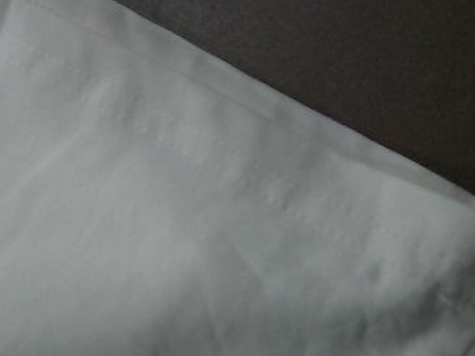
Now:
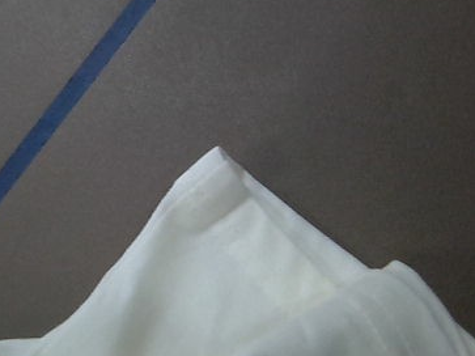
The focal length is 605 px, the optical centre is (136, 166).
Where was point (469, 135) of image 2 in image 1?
out of view
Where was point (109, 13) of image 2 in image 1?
out of view
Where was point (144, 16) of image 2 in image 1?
out of view
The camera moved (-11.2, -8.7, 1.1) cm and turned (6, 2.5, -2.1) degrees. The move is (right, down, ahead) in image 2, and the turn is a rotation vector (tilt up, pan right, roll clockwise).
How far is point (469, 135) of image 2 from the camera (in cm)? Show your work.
Same point in image 1: out of view, so can't triangulate
Depth ≈ 20.1 cm
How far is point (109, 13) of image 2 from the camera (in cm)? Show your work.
Same point in image 1: out of view, so can't triangulate
Depth ≈ 26.6 cm
